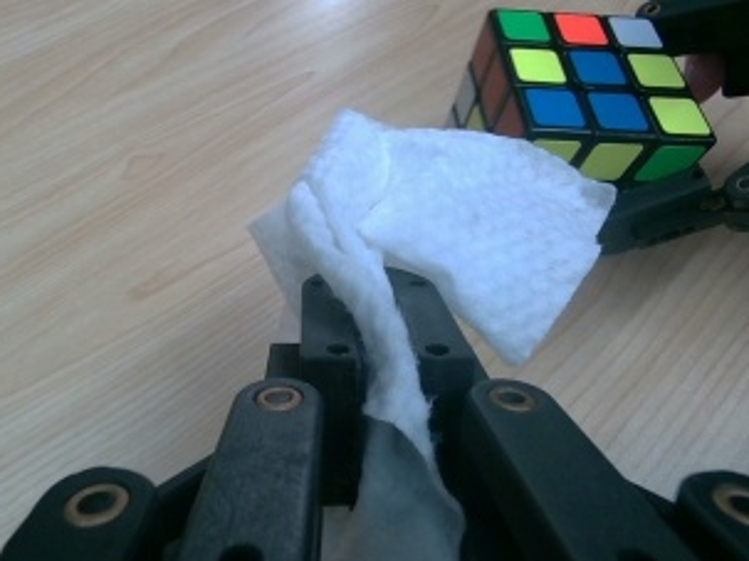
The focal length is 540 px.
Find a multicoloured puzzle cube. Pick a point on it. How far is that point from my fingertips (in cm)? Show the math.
Where the fingertips would meet: pixel (359, 332), depth ~ 11.4 cm
Multicoloured puzzle cube: pixel (574, 80), depth ~ 15.5 cm
Ahead = object depth - fingertip depth = 15.5 - 11.4 = 4.1 cm
Right of the fingertips ~ 6.6 cm
Down from the fingertips ~ -7.1 cm
Total distance = sqrt(ahead**2 + right**2 + down**2) = sqrt(4.1**2 + 6.6**2 + (-7.1)**2) = 10.5 cm
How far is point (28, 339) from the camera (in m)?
0.192
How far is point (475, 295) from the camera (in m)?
0.103
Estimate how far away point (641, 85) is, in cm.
15.5
